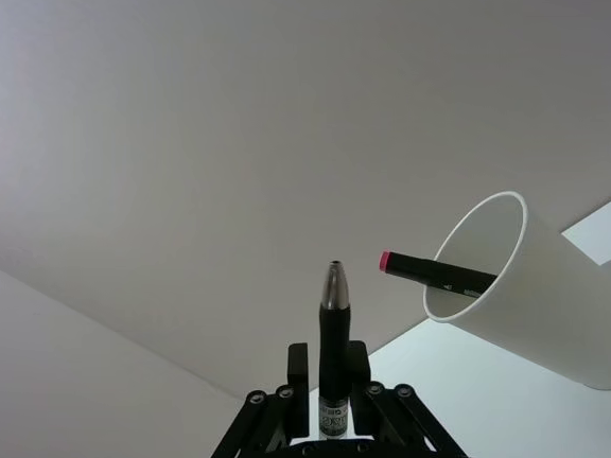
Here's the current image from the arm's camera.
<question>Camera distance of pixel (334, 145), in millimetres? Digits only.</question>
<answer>379</answer>
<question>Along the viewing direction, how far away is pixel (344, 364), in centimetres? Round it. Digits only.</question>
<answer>15</answer>
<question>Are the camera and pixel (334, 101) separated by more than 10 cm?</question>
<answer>Yes</answer>
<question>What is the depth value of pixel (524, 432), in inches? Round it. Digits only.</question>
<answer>12</answer>
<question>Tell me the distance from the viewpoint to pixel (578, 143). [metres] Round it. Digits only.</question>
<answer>0.31</answer>
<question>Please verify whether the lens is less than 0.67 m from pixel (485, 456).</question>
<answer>Yes</answer>
